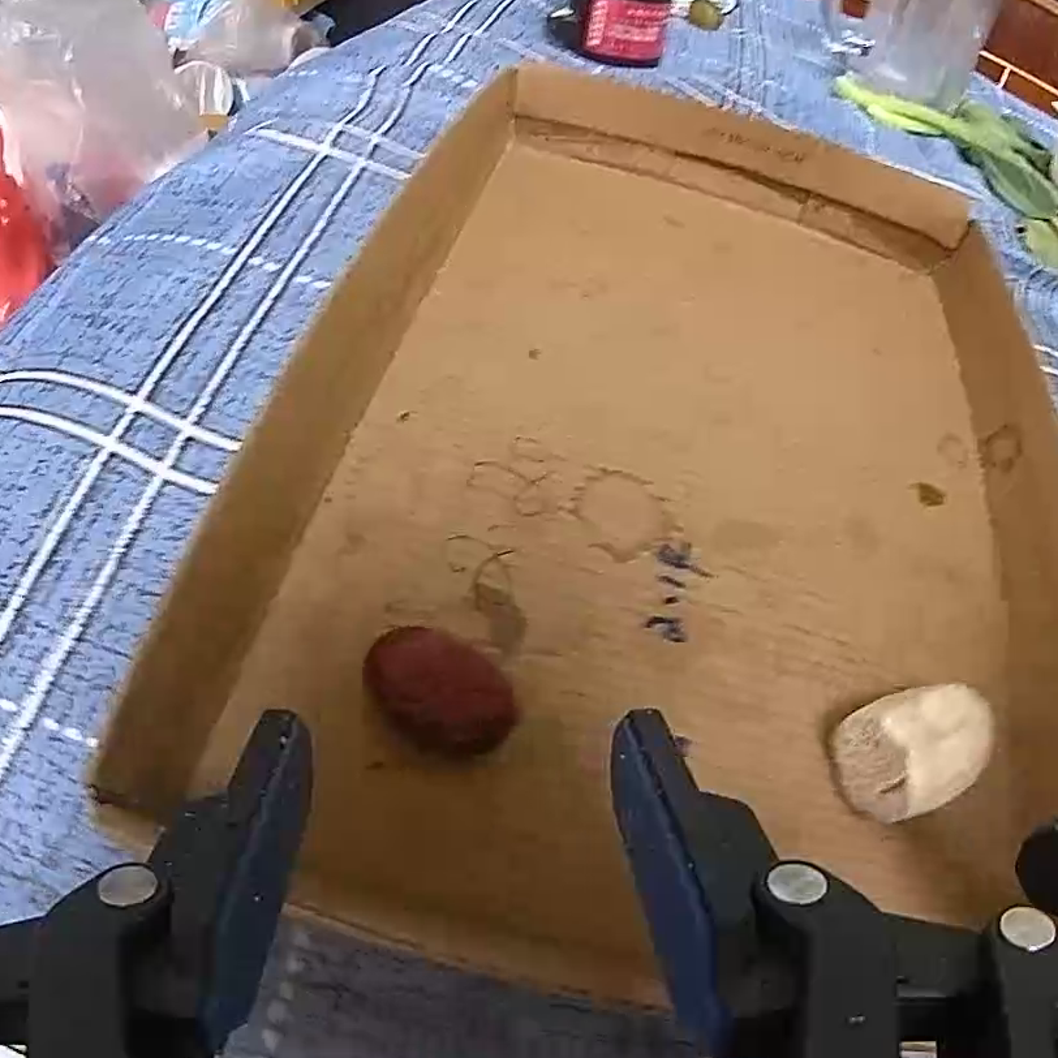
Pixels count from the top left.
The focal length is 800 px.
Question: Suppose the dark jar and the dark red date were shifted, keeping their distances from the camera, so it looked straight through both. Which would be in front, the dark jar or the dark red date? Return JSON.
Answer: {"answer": "the dark red date"}

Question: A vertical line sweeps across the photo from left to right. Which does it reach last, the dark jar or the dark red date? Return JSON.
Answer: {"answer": "the dark jar"}

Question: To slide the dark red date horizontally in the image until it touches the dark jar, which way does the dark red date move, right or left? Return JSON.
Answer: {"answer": "right"}

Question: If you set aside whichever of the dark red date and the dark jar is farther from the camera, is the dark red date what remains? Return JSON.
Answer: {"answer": "yes"}

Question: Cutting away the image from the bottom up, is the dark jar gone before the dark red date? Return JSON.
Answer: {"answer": "no"}

